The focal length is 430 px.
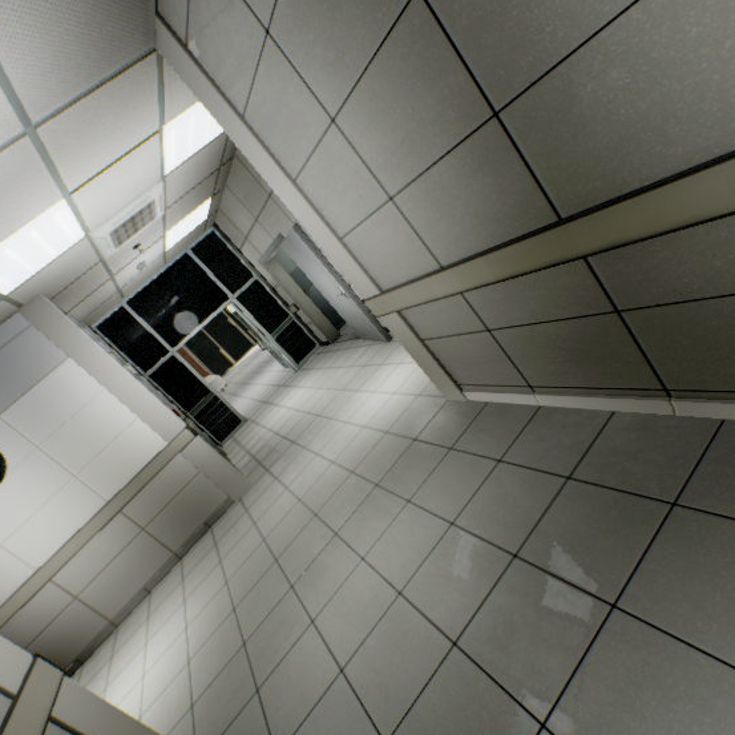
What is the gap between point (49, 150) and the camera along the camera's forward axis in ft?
9.15

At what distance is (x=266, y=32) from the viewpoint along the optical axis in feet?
7.02

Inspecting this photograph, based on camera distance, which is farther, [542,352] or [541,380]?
[541,380]

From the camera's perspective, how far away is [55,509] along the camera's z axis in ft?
15.0

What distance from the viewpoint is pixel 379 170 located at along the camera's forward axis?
231 cm

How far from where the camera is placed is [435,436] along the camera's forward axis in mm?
3420

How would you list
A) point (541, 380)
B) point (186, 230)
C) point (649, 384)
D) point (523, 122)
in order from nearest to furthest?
1. point (523, 122)
2. point (649, 384)
3. point (541, 380)
4. point (186, 230)

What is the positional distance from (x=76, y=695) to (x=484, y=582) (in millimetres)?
2162

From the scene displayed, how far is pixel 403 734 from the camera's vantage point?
68.5 inches

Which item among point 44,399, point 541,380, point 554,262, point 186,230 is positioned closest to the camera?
point 554,262

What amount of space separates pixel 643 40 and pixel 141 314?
27.5 ft

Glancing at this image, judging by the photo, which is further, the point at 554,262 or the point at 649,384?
the point at 649,384

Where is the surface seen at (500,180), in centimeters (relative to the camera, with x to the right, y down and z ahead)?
(55, -78, 187)

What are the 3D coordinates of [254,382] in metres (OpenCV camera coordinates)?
(-3.33, 0.46, 12.28)

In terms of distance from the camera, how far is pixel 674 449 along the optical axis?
199 cm

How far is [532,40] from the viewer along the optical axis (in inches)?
56.2

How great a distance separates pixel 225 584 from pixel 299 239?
420 cm

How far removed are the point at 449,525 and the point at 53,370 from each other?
4626mm

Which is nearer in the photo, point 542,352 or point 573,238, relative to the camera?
point 573,238

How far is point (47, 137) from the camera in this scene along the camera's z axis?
267 centimetres

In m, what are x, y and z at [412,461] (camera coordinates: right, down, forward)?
(0.35, 0.75, 3.35)

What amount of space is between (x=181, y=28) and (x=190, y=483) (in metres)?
4.50

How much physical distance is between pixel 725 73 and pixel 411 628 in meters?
2.41
